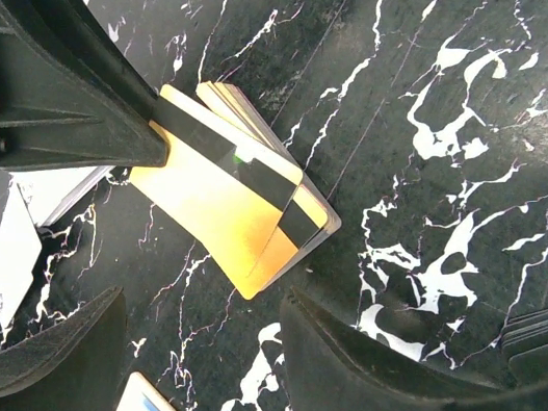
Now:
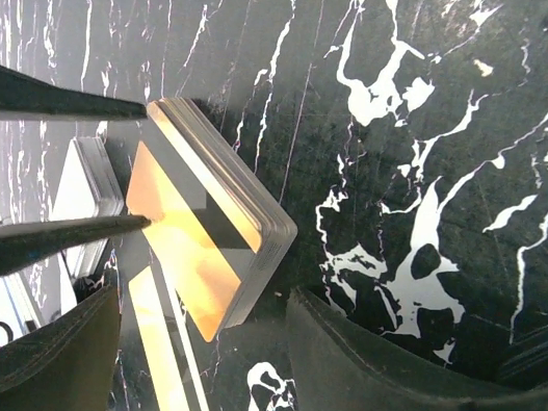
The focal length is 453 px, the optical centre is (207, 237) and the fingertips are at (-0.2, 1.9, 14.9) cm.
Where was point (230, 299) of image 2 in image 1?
[277, 269]
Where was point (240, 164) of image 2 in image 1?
[292, 160]
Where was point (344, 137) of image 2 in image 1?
[403, 163]
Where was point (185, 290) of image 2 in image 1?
[226, 258]
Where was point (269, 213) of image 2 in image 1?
[326, 209]
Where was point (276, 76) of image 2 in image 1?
[345, 98]
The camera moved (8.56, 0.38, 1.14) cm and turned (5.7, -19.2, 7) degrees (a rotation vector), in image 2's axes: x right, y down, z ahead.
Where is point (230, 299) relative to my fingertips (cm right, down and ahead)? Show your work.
In image 1: (277, 269)
Lens distortion: small
Without the rotation = (277, 269) rotated by (-5.7, 19.2, -7) degrees = (457, 302)
Shift in x = 457 − 230 = 227 px
Pixels from centre = 457 − 207 = 250 px
Depth = (focal length × move right − pixels from centre × move ahead) ÷ shift = (453 × 8.56 − 250 × 1.14) ÷ 227 = (3877.68 − 285) ÷ 227 = 3592.68 ÷ 227 = 15.8 cm
Right of the camera = (x − centre x) × depth ÷ focal length = (230 − 207) × 15.8 ÷ 453 = 0.8 cm
Down from the camera = (y − centre y) × depth ÷ focal length = (299 − 237) × 15.8 ÷ 453 = 2.2 cm
From the fingertips = (right, down, depth) − fingertips = (0.8, 2.2, 15.8) − (-0.2, 1.9, 14.9) = (1.0, 0.3, 0.9) cm
Between the fingers? yes
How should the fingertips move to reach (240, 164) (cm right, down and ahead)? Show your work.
In image 1: (292, 160)
Lens distortion: small
Without the rotation = (292, 160) rotated by (-5.7, 19.2, -7) degrees = (455, 178)
Shift in x = 455 − 240 = 215 px
Pixels from centre = 455 − 207 = 248 px
Depth = (focal length × move right − pixels from centre × move ahead) ÷ shift = (453 × 8.56 − 248 × 1.14) ÷ 215 = (3877.68 − 282.72) ÷ 215 = 3594.96 ÷ 215 = 16.7 cm
Right of the camera = (x − centre x) × depth ÷ focal length = (240 − 207) × 16.7 ÷ 453 = 1.2 cm
Down from the camera = (y − centre y) × depth ÷ focal length = (164 − 237) × 16.7 ÷ 453 = -2.7 cm
From the fingertips = (right, down, depth) − fingertips = (1.2, -2.7, 16.7) − (-0.2, 1.9, 14.9) = (1.4, -4.6, 1.8) cm
Between the fingers? no
